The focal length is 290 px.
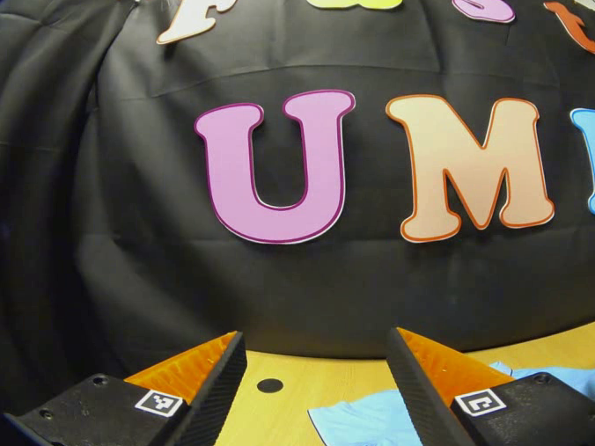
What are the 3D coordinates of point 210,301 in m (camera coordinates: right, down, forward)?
(-0.190, 0.193, 0.571)

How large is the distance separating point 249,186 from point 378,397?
19.97 inches

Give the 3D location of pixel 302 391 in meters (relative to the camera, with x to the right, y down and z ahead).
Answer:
(0.002, 0.368, 0.449)

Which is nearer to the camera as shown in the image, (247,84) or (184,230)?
(247,84)

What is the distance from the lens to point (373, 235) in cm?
47.9

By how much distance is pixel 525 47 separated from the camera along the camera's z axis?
0.363m

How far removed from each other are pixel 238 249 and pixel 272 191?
14.4cm

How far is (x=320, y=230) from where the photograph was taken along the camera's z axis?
49.5cm

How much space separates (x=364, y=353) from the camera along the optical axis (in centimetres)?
53.3

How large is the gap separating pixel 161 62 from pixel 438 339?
37.83 inches

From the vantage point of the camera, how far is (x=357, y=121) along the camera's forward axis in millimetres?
465

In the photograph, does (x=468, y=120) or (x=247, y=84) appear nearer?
(x=468, y=120)

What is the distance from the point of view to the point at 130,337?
22.91 inches

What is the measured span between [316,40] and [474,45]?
0.352 metres

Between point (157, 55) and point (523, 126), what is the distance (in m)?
0.858

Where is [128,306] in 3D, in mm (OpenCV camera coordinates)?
(-423, 235, 578)

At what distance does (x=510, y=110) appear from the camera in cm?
39.2

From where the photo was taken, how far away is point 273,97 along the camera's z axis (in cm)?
48.9

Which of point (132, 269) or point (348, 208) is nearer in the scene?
point (348, 208)

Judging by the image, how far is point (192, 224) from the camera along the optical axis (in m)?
0.546

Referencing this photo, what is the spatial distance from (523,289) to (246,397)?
1.973 feet
